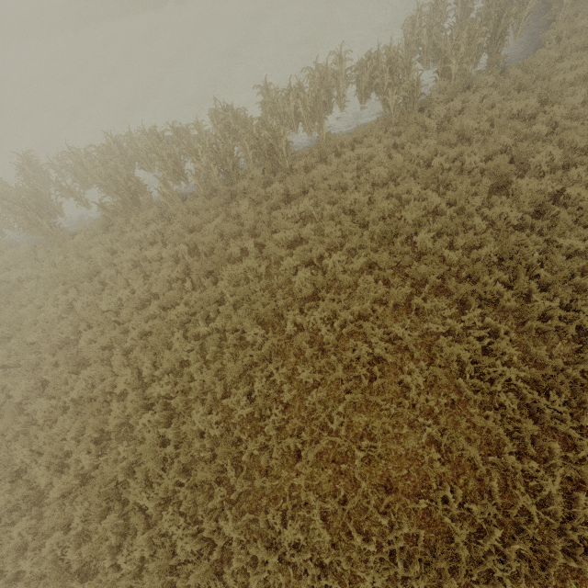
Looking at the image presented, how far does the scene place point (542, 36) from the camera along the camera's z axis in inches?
466

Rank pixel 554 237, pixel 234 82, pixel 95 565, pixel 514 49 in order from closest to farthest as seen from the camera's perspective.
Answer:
1. pixel 95 565
2. pixel 554 237
3. pixel 514 49
4. pixel 234 82

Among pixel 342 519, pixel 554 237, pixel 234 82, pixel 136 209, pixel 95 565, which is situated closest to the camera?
pixel 342 519

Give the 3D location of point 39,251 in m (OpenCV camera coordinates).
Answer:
(-10.48, -1.76, 12.12)

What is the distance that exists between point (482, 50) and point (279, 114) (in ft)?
26.5

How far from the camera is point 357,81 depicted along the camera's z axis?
11.8m

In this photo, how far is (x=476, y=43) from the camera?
10289 millimetres

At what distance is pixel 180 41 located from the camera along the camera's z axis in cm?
2311

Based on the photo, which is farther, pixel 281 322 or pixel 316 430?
pixel 281 322

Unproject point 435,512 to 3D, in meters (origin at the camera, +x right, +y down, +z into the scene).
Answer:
(2.65, 4.08, 5.50)

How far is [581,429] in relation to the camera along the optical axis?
561cm

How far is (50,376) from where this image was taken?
8.67m

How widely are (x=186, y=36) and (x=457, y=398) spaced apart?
30874mm

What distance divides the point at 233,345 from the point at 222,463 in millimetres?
2881

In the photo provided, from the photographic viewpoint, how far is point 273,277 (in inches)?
355

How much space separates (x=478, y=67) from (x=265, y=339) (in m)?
14.1

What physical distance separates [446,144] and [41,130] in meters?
26.0

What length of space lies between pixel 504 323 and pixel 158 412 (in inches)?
331

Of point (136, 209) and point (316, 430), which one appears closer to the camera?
point (316, 430)

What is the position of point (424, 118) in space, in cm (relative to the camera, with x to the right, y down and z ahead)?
(472, -634, 1059)

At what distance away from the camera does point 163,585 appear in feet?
19.3

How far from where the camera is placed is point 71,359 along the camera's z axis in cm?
889

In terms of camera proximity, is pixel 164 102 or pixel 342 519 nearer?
pixel 342 519
